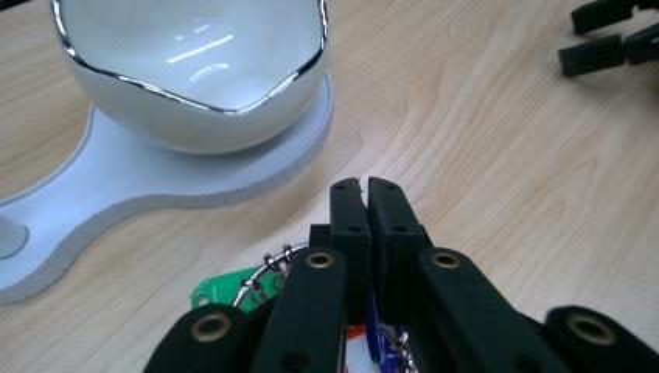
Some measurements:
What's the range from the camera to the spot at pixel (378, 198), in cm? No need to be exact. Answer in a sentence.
The distance from the camera to the spot at pixel (378, 198) is 10 cm.
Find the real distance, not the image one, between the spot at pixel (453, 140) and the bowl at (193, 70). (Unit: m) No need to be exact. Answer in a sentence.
In the real scene, the spot at pixel (453, 140) and the bowl at (193, 70) are separated by 0.19 m, point to point.
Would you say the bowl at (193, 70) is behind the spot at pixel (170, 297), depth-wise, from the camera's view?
yes
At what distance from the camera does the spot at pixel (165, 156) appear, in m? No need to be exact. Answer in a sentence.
The distance from the camera to the spot at pixel (165, 156) is 0.21 m.
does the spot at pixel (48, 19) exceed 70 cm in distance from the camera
no
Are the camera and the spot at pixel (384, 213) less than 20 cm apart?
yes
